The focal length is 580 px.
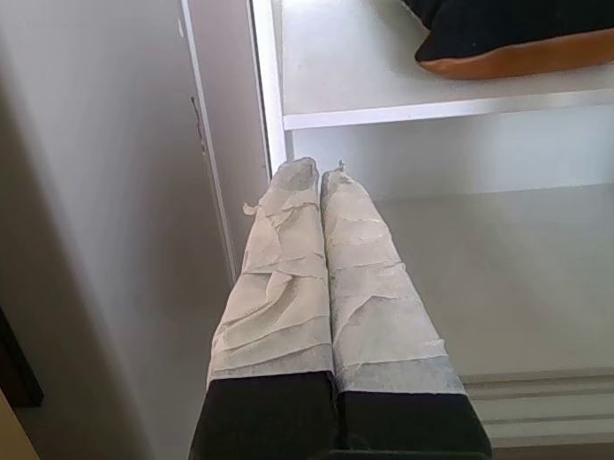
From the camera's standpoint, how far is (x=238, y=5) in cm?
35.1

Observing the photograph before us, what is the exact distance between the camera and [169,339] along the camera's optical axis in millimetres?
553

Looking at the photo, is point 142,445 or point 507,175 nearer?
point 142,445

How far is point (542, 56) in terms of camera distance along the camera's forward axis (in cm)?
63.8

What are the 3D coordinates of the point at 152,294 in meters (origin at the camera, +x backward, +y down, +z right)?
(-0.513, 0.058, -0.140)

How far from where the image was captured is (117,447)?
687mm

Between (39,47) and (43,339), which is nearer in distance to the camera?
(39,47)

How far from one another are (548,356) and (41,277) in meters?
0.716

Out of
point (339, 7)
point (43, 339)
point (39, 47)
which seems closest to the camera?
point (39, 47)

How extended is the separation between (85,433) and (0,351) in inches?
6.78

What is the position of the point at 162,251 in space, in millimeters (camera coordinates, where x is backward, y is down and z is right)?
(-480, 18, -123)

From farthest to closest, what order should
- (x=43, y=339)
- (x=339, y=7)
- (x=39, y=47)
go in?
(x=339, y=7) > (x=43, y=339) > (x=39, y=47)

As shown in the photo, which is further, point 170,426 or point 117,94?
point 170,426

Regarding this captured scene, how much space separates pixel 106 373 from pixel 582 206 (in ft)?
2.853

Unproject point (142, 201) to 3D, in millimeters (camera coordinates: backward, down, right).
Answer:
(-445, -23, -130)

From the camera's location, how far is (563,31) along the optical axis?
62.4cm

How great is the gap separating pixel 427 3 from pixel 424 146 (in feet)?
1.406

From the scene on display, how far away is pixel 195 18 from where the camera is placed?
0.354 m

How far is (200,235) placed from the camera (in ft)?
1.546

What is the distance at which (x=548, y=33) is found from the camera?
62.4 cm

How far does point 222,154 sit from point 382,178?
743 mm

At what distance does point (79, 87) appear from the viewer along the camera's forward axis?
380mm

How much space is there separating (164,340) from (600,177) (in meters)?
0.923
